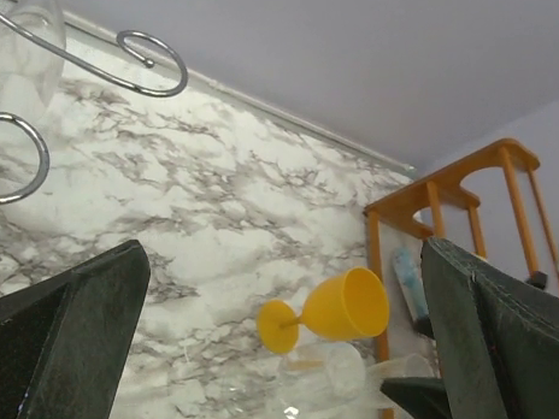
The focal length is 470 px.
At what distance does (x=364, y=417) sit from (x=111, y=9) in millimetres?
692

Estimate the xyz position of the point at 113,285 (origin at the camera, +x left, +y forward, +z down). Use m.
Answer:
(0.043, 0.126, 0.020)

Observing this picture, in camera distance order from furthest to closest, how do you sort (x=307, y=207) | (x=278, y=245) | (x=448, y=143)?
(x=448, y=143) > (x=307, y=207) > (x=278, y=245)

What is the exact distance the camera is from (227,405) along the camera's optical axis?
0.582m

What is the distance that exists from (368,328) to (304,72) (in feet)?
1.442

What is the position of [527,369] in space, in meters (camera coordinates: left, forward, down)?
(-0.043, 0.080, 0.028)

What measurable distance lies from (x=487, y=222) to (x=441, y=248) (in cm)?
90.4

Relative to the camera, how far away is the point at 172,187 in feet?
2.124

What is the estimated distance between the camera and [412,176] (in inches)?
42.44

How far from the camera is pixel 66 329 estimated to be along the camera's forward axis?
0.335ft

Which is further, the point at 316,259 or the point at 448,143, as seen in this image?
the point at 448,143

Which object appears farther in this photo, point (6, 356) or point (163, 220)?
point (163, 220)

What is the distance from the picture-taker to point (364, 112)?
35.22 inches

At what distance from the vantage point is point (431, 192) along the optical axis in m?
0.779

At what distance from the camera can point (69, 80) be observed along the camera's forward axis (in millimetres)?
608

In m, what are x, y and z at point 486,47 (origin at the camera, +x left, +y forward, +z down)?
(-0.340, 0.746, -0.267)

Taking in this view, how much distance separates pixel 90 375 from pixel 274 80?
733 mm

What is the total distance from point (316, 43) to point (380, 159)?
361 mm

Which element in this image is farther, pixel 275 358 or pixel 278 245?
pixel 278 245

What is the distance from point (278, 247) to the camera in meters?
0.730

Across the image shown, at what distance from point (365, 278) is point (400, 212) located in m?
0.331

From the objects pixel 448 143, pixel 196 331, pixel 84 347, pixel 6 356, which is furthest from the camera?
pixel 448 143

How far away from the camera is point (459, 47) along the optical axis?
0.744 m
